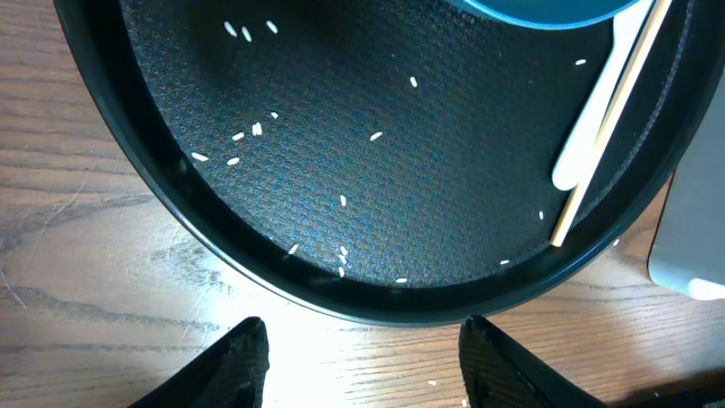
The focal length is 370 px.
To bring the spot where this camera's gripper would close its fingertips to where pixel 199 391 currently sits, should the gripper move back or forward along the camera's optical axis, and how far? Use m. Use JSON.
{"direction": "back", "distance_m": 0.037}

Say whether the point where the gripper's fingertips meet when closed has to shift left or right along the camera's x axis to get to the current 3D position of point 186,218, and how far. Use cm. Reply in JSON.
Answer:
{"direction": "left", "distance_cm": 7.8}

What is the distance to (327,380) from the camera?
233 millimetres

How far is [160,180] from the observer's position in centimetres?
15.5

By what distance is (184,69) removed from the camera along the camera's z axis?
160 mm

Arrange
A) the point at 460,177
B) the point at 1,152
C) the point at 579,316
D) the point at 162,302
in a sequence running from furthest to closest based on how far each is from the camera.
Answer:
1. the point at 579,316
2. the point at 460,177
3. the point at 162,302
4. the point at 1,152

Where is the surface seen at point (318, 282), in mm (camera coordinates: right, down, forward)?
(-26, 43, 203)

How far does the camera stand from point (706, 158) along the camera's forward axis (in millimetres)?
261

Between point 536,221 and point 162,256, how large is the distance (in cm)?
22.4

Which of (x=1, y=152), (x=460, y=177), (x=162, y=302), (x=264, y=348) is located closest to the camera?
(x=264, y=348)

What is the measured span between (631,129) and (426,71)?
16.1 centimetres

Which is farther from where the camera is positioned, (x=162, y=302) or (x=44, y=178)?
(x=162, y=302)

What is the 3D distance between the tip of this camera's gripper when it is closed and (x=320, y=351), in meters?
0.145

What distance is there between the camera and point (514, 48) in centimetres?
20.6

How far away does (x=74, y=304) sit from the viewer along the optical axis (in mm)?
175

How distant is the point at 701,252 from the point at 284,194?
0.296 meters

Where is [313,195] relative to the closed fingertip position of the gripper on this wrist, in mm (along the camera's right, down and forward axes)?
(-26, -39, 98)

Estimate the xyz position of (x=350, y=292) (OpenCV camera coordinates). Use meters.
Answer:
(-0.008, 0.050, 0.208)

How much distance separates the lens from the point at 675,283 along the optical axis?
0.930 feet

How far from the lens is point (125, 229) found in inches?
6.83

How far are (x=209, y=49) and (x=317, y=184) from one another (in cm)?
7.9

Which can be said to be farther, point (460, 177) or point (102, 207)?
point (460, 177)

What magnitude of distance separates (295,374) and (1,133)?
0.611 feet

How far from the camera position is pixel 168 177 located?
0.161m

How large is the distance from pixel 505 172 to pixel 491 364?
17.1cm

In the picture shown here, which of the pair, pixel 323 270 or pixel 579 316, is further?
pixel 579 316

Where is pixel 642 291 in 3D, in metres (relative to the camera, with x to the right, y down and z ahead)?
(0.235, 0.074, 0.308)
